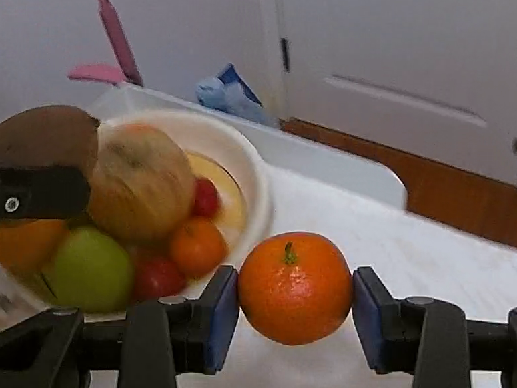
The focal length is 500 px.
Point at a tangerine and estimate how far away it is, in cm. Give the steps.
Pixel: (293, 284)
Opposite edges: (284, 234), (306, 343)
Apparent size = √((306 - 284)² + (343 - 234)²) = 111 px
Physical size ≈ 3.1 cm
Depth = focal length × physical size / apparent size = 500 × 3.1 / 111 = 14.0 cm
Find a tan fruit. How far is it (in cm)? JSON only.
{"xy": [142, 179], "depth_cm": 28.5}
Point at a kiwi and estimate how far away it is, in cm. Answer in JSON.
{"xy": [42, 137], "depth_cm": 17.0}
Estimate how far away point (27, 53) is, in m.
0.81
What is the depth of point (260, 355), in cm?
28.1
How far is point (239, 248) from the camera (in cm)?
30.3
